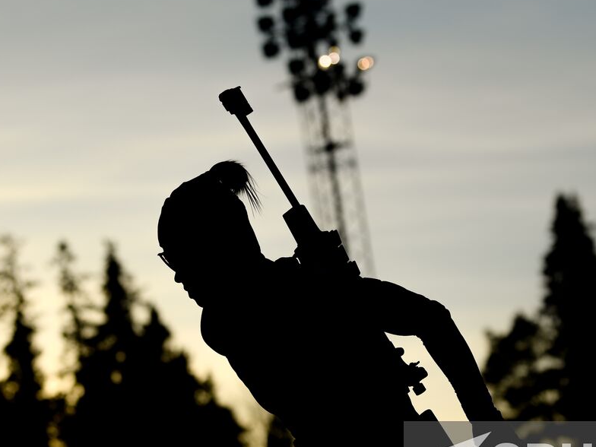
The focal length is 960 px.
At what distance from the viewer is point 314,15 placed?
89.6 feet

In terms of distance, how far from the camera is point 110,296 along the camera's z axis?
55315 mm

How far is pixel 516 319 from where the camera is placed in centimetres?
5928

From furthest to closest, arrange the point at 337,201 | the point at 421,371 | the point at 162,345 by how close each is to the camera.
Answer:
the point at 162,345, the point at 337,201, the point at 421,371

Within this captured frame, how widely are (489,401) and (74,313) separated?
54.1 meters

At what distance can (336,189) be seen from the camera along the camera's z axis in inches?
1028

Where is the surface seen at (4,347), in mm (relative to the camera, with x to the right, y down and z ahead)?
(-16461, 6974, 55203)

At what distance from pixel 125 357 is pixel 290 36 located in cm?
3007

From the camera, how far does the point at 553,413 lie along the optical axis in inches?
2145

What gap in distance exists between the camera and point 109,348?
54154mm

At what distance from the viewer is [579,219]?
56121mm

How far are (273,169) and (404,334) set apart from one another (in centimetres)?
113

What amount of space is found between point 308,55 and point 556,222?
31656mm

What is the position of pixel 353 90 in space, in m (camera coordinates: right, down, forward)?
(1.54, -3.70, 26.85)

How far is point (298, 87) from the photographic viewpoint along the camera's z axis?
26849 mm

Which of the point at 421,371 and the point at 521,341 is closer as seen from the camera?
the point at 421,371

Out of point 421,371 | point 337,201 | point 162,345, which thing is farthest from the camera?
point 162,345

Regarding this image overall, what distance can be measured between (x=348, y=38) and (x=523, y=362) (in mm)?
35384

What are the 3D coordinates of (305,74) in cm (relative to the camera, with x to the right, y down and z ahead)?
(23, -419, 2713)

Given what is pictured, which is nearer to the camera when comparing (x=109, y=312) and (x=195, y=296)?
(x=195, y=296)

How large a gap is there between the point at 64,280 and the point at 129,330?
5.75 meters

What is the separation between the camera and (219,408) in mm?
57601

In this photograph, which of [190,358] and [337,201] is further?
[190,358]
